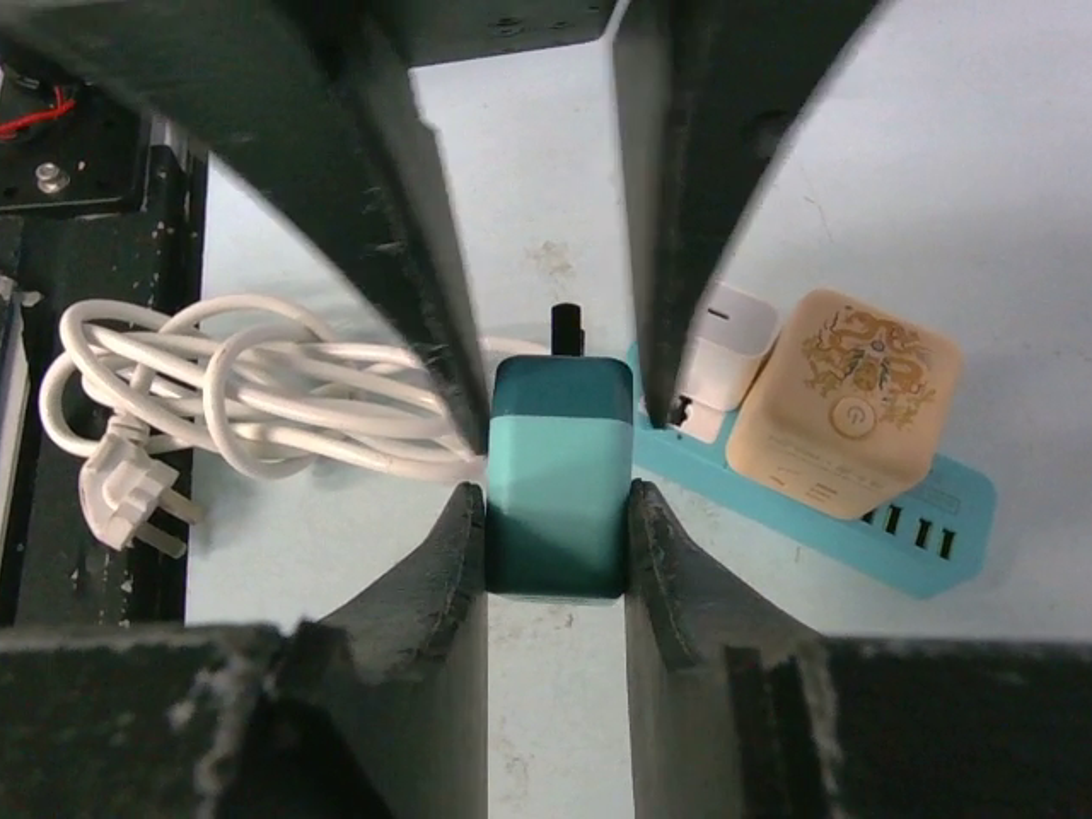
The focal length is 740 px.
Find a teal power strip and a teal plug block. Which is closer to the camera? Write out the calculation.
Teal power strip: at (917, 541), depth ≈ 28.4 cm
Teal plug block: at (560, 434), depth ≈ 13.2 cm
Comparison: 13.2 < 28.4
Closer: teal plug block
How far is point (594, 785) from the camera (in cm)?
26.1
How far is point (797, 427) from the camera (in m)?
0.232
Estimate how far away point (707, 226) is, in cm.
10.8
